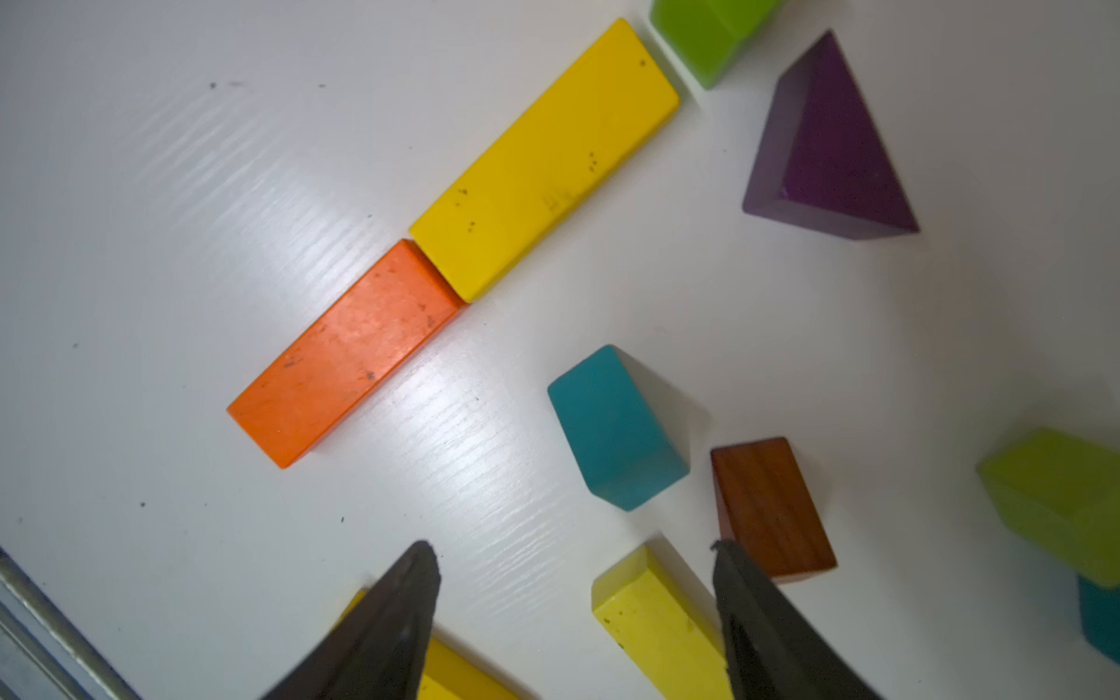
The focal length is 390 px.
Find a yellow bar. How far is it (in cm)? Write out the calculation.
Pixel: (612, 98)
Opposite edges: (440, 271), (652, 59)
Apparent span = sqrt((652 - 440)^2 + (271 - 59)^2) = 300 px
Actual span ≈ 9.1 cm
Depth = focal length * actual span / apparent span = 390 * 9.1 / 300 = 11.8 cm
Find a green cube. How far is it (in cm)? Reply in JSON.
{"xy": [1028, 489], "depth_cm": 13.4}
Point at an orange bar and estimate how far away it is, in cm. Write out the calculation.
Pixel: (398, 304)
Opposite edges: (253, 439), (436, 270)
Apparent span = sqrt((436 - 253)^2 + (439 - 270)^2) = 249 px
Actual span ≈ 9.0 cm
Depth = focal length * actual span / apparent span = 390 * 9.0 / 249 = 14.1 cm
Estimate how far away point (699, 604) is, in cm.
17.0
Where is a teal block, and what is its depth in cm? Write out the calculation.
Pixel: (627, 458)
Opposite edges: (571, 369), (650, 497)
Apparent span = sqrt((650 - 571)^2 + (497 - 369)^2) = 150 px
Actual span ≈ 5.2 cm
Depth = focal length * actual span / apparent span = 390 * 5.2 / 150 = 13.5 cm
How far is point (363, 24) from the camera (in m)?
0.131
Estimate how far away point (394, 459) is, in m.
0.159
